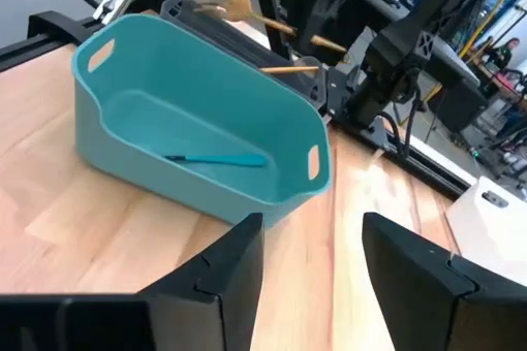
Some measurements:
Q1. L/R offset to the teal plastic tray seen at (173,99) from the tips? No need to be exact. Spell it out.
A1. Left by five inches

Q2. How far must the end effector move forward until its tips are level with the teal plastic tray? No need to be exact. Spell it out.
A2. Ten inches

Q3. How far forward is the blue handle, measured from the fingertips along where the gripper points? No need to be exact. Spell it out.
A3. Ten inches

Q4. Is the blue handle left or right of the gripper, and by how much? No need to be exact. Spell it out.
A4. Left by two inches

